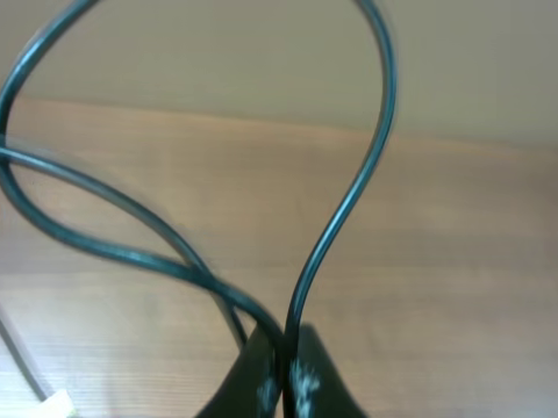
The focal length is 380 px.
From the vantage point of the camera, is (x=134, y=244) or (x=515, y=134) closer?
(x=134, y=244)

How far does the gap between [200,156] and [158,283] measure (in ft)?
0.570

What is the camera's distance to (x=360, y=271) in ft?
1.283

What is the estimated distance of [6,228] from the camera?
366mm

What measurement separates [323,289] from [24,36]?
0.451 m

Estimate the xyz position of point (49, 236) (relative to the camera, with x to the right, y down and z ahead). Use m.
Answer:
(-0.222, 0.027, 0.368)

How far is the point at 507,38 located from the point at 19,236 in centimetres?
60.1

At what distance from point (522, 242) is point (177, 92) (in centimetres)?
48.1

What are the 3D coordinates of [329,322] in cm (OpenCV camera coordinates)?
(4.7, 10.6, 35.2)

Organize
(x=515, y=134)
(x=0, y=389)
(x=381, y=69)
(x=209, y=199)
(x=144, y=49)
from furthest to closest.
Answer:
(x=515, y=134) → (x=381, y=69) → (x=144, y=49) → (x=209, y=199) → (x=0, y=389)

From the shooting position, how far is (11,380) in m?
0.288

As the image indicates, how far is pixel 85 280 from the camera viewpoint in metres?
0.344

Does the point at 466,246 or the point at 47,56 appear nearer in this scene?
the point at 466,246

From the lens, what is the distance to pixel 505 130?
1.921 feet

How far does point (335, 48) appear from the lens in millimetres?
473

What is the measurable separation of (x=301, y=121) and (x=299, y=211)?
0.565 feet

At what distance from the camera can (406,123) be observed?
0.565 meters

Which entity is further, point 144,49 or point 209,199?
point 144,49

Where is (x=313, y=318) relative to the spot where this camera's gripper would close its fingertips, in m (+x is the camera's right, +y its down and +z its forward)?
(0.031, 0.069, 0.257)

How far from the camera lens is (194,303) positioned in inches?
13.59

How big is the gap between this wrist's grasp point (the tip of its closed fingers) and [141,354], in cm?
26.0

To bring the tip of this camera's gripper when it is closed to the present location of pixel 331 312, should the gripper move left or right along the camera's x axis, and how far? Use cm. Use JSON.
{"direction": "right", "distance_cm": 4.9}

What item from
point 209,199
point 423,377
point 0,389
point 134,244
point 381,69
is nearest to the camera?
point 0,389

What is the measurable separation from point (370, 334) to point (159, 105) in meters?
0.399

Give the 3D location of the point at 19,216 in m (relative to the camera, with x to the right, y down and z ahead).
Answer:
(-0.257, 0.008, 0.376)

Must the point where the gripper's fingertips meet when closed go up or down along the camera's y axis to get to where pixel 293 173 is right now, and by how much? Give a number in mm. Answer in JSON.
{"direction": "up", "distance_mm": 78}

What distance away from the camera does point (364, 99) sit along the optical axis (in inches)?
20.99
